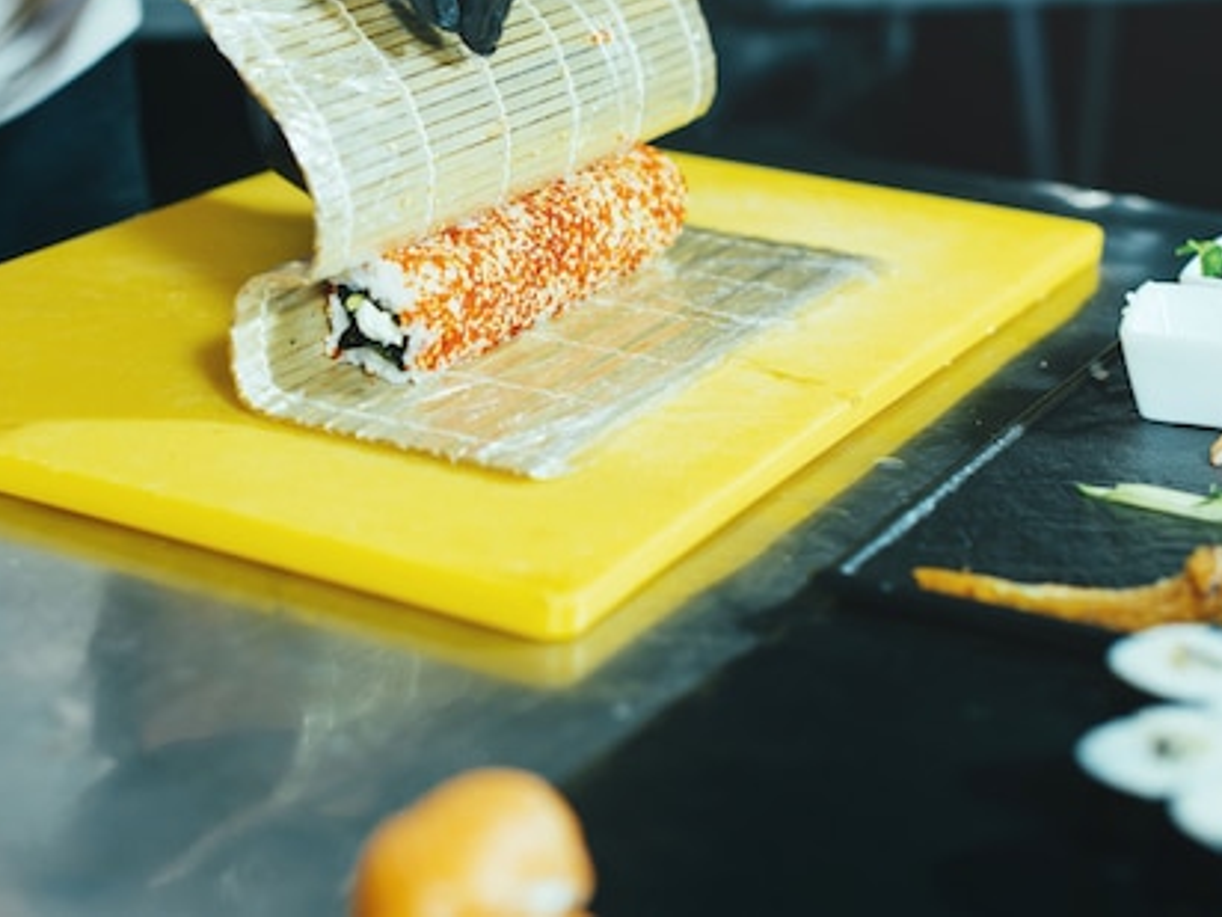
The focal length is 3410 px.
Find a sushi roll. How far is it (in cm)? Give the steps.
Location: (505, 268)
Edges: (330, 348), (683, 185)
Size in the image = √((683 − 330)² + (348 − 185)²) = 389 px
Physical size ≈ 16.8 cm
Depth = focal length × physical size / size in the image = 3410 × 16.8 / 389 = 147.3 cm
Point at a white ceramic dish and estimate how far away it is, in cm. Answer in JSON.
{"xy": [1217, 354], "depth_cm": 136.9}
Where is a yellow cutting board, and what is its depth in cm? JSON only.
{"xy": [369, 511], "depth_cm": 128.5}
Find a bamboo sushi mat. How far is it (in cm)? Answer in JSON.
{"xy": [481, 152], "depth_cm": 145.3}
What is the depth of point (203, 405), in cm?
139.7
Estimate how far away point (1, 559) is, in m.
1.280
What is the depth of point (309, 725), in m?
1.162
